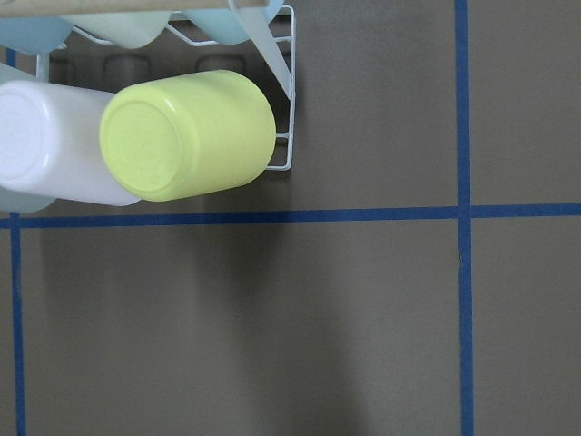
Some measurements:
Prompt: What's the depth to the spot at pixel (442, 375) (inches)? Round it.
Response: 13

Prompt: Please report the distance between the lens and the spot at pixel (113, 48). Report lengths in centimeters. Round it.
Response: 37

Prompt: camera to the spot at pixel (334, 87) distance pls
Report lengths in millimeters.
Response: 347

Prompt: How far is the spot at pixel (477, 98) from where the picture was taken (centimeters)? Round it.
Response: 33

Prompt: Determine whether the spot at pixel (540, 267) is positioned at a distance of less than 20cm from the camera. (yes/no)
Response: no

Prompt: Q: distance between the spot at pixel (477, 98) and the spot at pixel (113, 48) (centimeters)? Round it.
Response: 31

